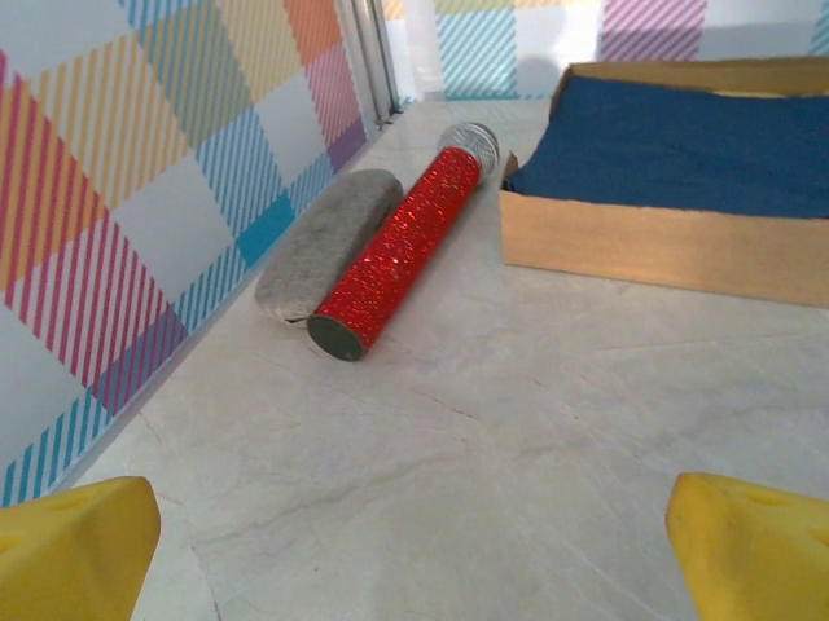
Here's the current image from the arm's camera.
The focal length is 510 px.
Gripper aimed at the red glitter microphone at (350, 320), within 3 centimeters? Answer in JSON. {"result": false}
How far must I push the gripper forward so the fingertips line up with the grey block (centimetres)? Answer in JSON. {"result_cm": 25.5}
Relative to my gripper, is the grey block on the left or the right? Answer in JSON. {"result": "left"}
